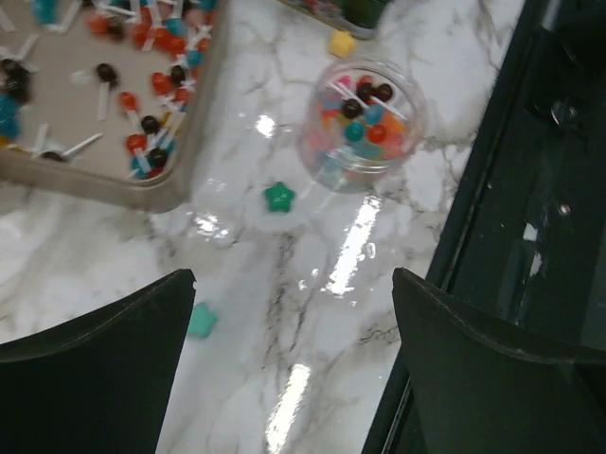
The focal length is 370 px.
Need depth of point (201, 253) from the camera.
26.5cm

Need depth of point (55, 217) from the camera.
25.0cm

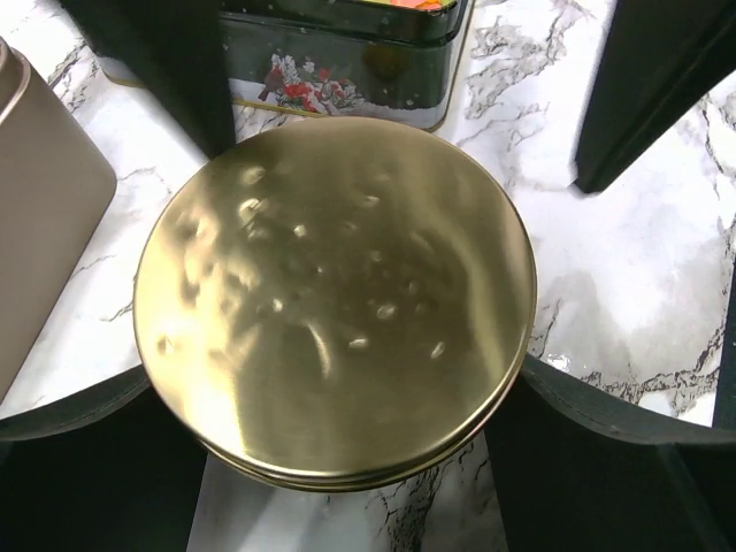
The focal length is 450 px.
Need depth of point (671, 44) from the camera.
7.3cm

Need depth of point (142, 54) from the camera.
7.8cm

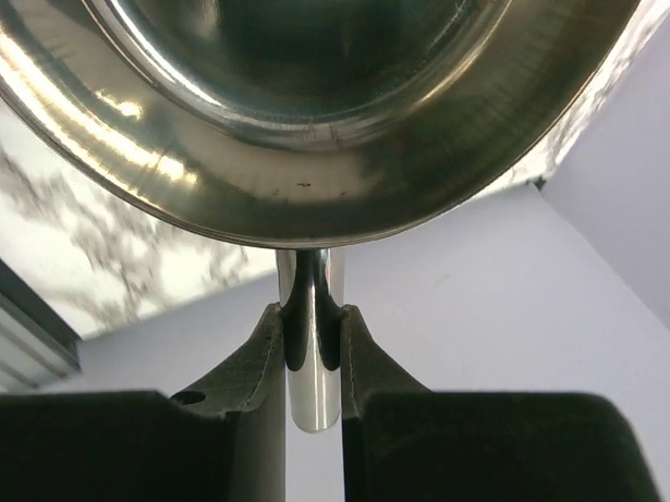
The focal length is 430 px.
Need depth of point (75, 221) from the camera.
33.4cm

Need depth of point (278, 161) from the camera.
11.3cm

